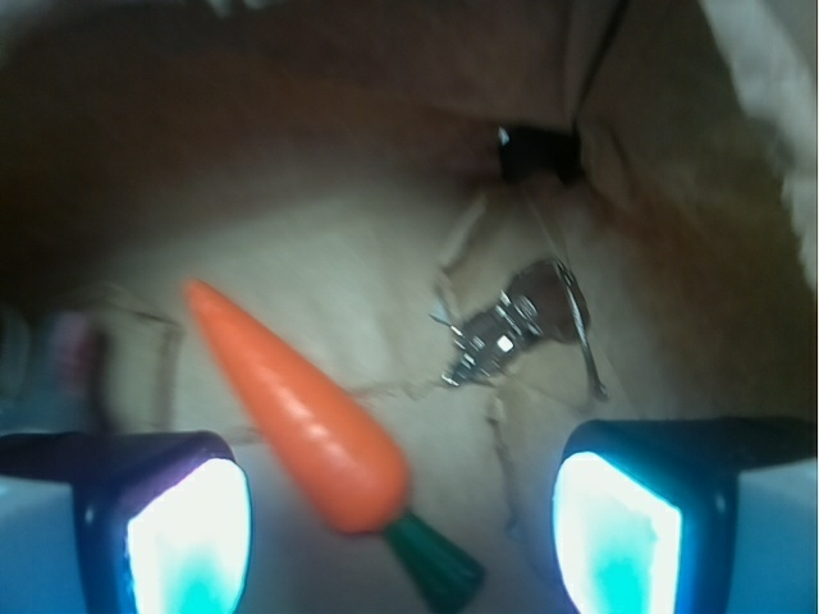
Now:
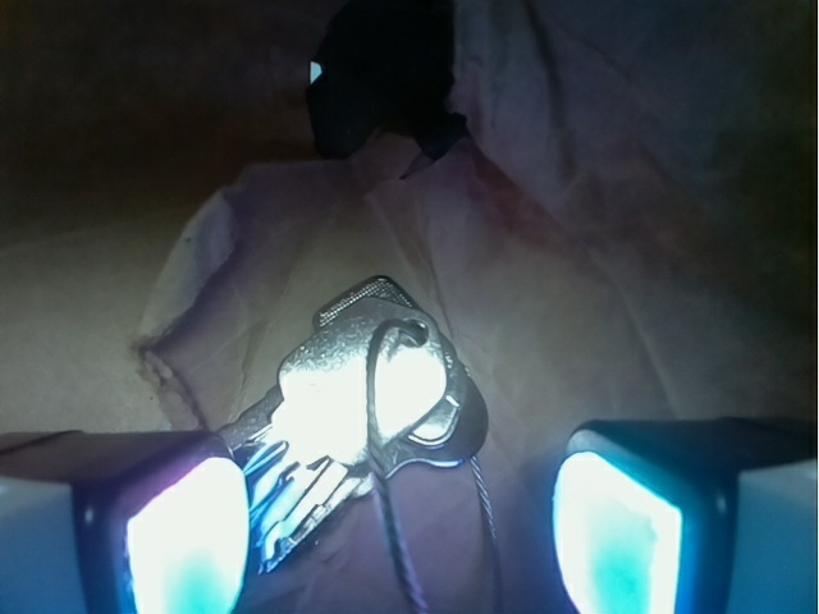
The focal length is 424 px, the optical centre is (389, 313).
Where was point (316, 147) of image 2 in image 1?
[503, 177]
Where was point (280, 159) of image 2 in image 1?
[482, 182]
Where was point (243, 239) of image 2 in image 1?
[476, 226]
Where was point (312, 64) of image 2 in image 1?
[502, 132]
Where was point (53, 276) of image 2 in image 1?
[384, 240]
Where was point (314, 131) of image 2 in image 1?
[501, 168]
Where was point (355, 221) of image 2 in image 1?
[523, 217]
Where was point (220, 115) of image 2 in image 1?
[455, 160]
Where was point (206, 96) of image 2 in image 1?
[449, 151]
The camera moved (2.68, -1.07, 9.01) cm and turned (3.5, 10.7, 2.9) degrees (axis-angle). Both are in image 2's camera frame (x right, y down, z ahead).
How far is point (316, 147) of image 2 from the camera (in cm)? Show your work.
Match in image 1: (503, 177)
Lens distortion: small
With the camera's turn undone = (503, 177) rotated by (-3.5, -10.7, -2.9) degrees = (414, 205)
Shift in x = 414 − 316 = 98 px
Pixels from centre = 414 − 389 = 25 px
Depth = (focal length × move right − pixels from centre × move ahead) / shift = (424 × 2.68 − 25 × 9.01) / 98 = (1136.32 − 225.25) / 98 = 911.07 / 98 = 9.3 cm
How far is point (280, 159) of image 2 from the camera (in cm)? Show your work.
Match in image 1: (482, 182)
Lens distortion: small
With the camera's turn undone = (482, 182) rotated by (-3.5, -10.7, -2.9) degrees = (395, 210)
Shift in x = 395 − 280 = 115 px
Pixels from centre = 395 − 389 = 6 px
Depth = (focal length × move right − pixels from centre × move ahead) / shift = (424 × 2.68 − 6 × 9.01) / 115 = (1136.32 − 54.06) / 115 = 1082.26 / 115 = 9.4 cm
